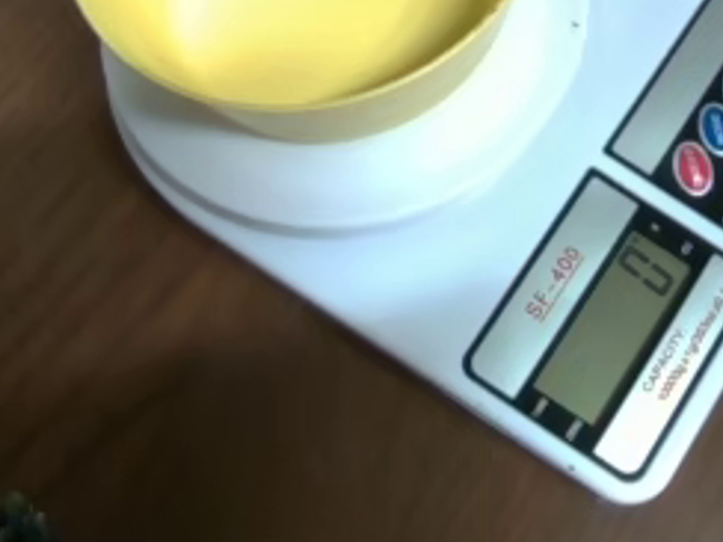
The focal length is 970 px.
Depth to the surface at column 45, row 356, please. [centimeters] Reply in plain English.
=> The camera is 29.9 centimetres from the surface at column 45, row 356.
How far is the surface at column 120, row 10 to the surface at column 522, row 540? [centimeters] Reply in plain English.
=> 17.1 centimetres
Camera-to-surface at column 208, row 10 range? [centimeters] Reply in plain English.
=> 27.0 centimetres.
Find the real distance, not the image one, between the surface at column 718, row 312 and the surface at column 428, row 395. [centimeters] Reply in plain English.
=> About 8.4 centimetres, straight-line.
